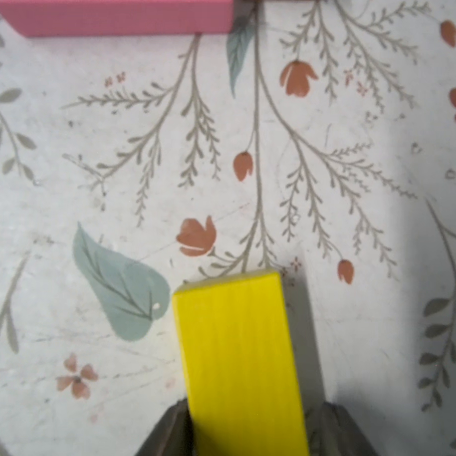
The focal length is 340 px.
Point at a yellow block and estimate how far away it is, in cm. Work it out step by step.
Pixel: (229, 314)
Edges: (192, 420), (301, 403)
Apparent span = sqrt((301 - 192)^2 + (420 - 403)^2) = 110 px
True span ≈ 2.8 cm
Distance from the camera = focal length * true span / apparent span = 340 * 2.8 / 110 = 8.7 cm
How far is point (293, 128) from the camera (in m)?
0.10
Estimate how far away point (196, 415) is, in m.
0.09
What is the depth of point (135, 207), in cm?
9.8
